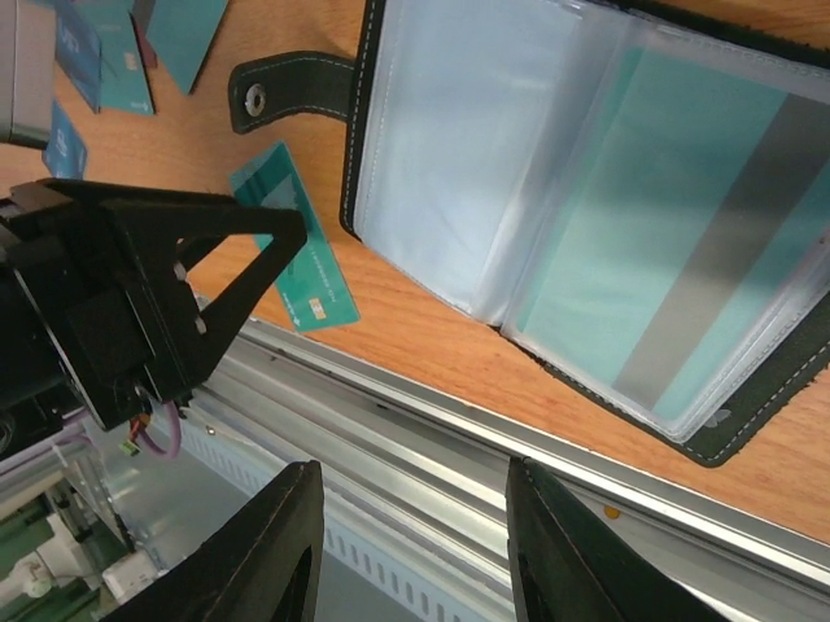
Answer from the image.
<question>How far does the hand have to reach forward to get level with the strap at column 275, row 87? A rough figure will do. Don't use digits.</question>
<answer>Eleven centimetres.</answer>
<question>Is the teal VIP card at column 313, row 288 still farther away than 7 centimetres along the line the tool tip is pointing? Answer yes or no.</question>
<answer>Yes.</answer>
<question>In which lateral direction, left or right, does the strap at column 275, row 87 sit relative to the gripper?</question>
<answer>Left.</answer>
